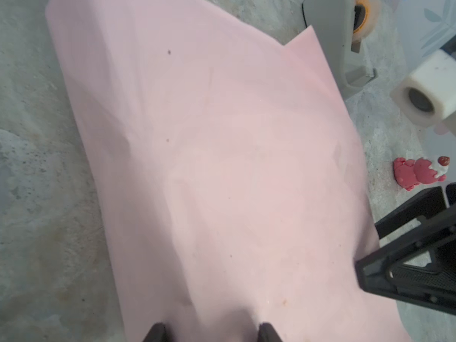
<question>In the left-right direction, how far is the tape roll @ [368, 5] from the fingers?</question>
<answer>163mm to the right</answer>
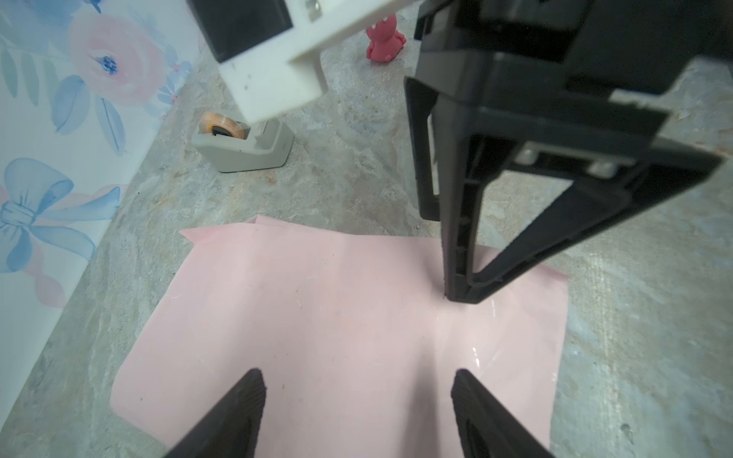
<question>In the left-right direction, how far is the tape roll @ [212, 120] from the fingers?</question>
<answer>175mm to the left</answer>
